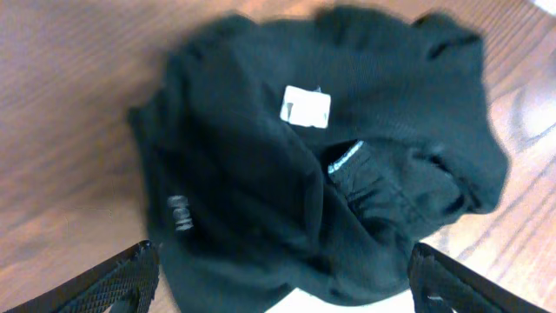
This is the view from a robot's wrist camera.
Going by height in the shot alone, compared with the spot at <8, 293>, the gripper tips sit higher.
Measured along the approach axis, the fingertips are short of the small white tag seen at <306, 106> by 10.9 centimeters.
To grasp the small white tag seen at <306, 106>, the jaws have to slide right.
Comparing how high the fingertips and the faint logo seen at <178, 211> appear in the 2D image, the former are lower.
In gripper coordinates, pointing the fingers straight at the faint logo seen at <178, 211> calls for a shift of 5.6 centimeters to the left and 2.4 centimeters down.
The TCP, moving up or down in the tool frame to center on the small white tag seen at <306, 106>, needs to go 2.1 centimeters up.
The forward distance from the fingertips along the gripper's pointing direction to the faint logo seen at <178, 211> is 5.6 centimeters.
